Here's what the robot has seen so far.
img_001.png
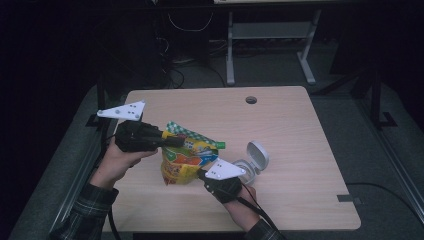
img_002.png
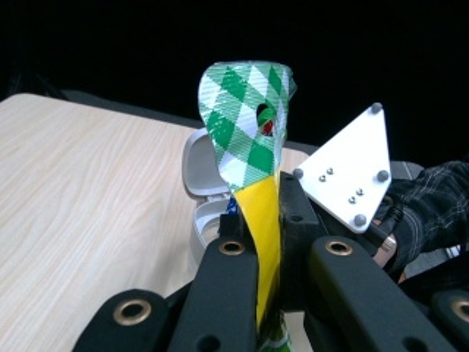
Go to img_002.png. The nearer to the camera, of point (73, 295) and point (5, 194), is point (73, 295).
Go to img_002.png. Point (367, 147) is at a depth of 0.198 m.
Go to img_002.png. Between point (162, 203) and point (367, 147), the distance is 0.329 m.
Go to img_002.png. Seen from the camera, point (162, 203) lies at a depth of 0.461 m.
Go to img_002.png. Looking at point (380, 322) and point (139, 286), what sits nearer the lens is point (380, 322).
